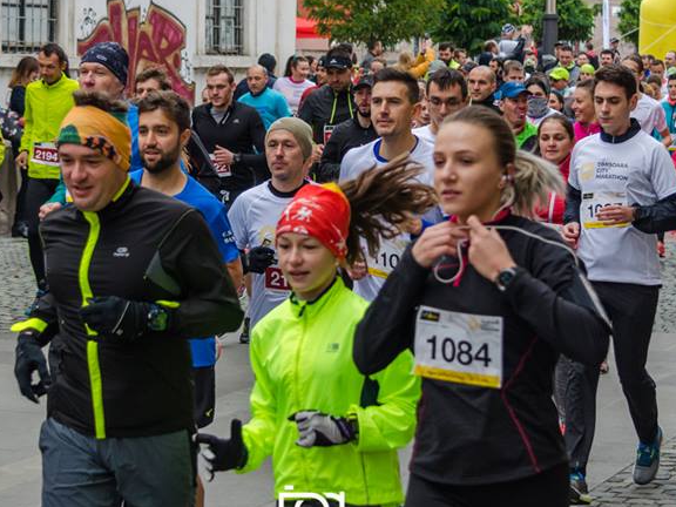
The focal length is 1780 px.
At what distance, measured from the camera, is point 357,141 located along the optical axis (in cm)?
1130

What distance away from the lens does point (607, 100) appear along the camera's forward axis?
8.54 m

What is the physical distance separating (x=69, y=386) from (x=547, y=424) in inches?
61.3

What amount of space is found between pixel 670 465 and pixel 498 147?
4.83 m

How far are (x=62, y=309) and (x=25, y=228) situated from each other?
423 inches

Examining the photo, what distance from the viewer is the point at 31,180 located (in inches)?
559

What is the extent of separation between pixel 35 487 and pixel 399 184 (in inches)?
145

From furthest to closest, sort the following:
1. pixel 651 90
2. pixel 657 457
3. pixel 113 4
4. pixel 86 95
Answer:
pixel 113 4, pixel 651 90, pixel 657 457, pixel 86 95

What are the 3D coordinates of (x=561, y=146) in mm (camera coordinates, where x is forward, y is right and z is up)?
(9343, 1169, 562)

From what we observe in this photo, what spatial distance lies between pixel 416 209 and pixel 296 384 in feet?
2.55

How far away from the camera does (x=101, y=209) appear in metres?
5.36

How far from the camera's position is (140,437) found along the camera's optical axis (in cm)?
525

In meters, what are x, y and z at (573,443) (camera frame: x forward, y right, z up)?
(8.26, 1.08, -0.87)

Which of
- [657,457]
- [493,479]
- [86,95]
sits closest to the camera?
[493,479]

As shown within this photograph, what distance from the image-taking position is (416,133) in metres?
9.12

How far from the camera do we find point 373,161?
28.5ft

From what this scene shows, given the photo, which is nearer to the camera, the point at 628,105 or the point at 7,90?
the point at 628,105

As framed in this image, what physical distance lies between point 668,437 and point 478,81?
273cm

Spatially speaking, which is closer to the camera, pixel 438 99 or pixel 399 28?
pixel 438 99

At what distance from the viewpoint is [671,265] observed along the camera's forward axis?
19.3 meters

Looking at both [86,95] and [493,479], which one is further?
[86,95]

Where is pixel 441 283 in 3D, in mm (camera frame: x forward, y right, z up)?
(4582, 266, -77)

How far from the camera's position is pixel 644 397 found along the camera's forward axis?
8.41 m
